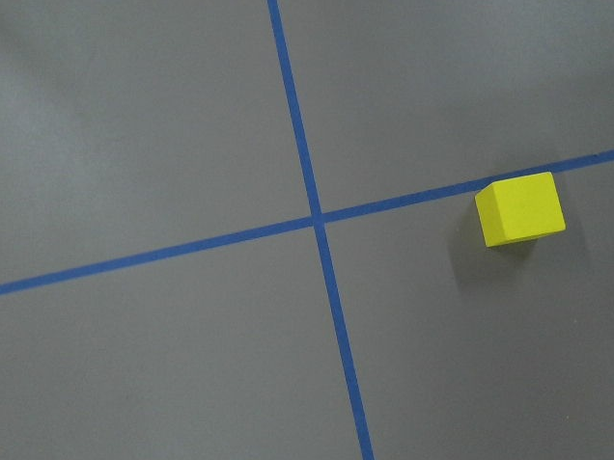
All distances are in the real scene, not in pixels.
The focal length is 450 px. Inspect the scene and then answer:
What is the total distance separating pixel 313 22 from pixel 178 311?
1.050 feet

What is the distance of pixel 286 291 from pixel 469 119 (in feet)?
0.80

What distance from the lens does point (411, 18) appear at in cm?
45.1

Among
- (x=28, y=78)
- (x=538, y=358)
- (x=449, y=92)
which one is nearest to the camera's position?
(x=538, y=358)

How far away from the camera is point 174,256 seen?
17.15 inches

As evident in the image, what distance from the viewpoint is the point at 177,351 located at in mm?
423

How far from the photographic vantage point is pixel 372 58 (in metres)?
0.45

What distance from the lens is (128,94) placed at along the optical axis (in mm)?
463

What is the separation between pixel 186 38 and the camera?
0.47 meters

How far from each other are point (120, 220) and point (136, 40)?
191 millimetres

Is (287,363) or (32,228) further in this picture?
(32,228)

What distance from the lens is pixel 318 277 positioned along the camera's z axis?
1.387ft

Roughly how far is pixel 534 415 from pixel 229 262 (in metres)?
0.31

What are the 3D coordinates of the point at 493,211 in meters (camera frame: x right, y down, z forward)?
(0.159, -0.016, 0.382)

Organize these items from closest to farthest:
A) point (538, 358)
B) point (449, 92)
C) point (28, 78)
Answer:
1. point (538, 358)
2. point (449, 92)
3. point (28, 78)

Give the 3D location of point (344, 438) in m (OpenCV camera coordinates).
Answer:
(0.033, 0.187, 0.402)

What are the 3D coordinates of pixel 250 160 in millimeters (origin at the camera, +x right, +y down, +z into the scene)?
(-56, -69, 443)

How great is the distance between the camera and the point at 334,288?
42.0 centimetres

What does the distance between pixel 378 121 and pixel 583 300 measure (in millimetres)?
250

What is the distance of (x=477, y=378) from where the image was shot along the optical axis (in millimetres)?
400

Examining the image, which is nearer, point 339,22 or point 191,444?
point 191,444

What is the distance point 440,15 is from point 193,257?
13.52 inches
